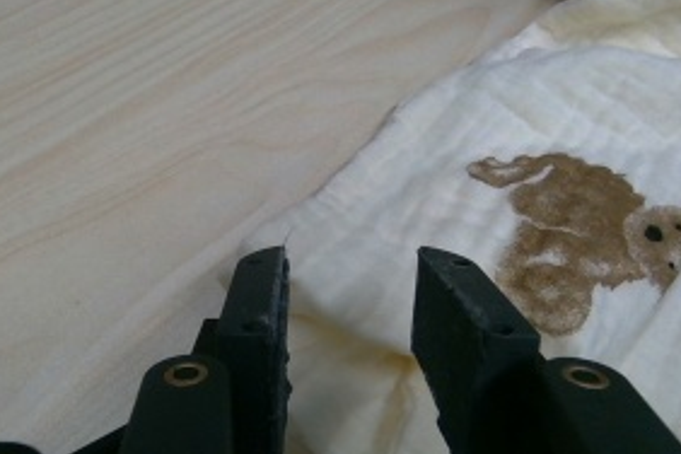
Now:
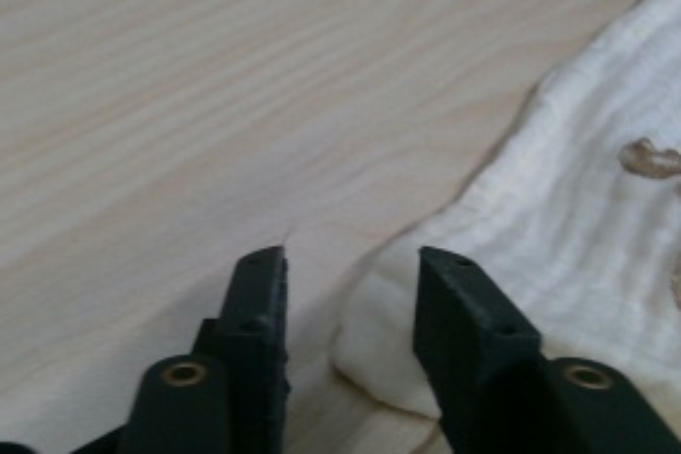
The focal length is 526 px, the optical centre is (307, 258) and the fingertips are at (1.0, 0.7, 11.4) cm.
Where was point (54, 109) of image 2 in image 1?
[19, 71]
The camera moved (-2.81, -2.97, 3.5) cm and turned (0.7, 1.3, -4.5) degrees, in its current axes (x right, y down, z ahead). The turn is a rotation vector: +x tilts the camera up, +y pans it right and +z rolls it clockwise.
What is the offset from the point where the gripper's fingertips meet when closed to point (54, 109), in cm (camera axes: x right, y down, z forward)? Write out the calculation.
Same point in image 1: (19, 71)
Lens distortion: small
With the camera's turn undone = (19, 71) rotated by (-0.7, -1.3, 4.5) degrees = (20, 53)
Shift in y = 53 - 109 = -56 px
Pixels from centre = 53 - 258 = -205 px
Depth = (focal length · move down - pixels from centre · move ahead) / shift = (526 · (-2.97) - (-205) · 3.5) / (-56) = (-1562.22 - (-717.5)) / (-56) = -844.72 / (-56) = 15.1 cm
Right of the camera = (x - centre x) · depth / focal length = (54 - 307) · 15.1 / 526 = -7.3 cm
Down from the camera = (y - centre y) · depth / focal length = (109 - 258) · 15.1 / 526 = -4.3 cm
From the fingertips = (right, down, depth) - fingertips = (-7.3, -4.3, 15.1) - (1.0, 0.7, 11.4) = (-8.3, -5.0, 3.7) cm
Would closing now pinch that exact spot? no
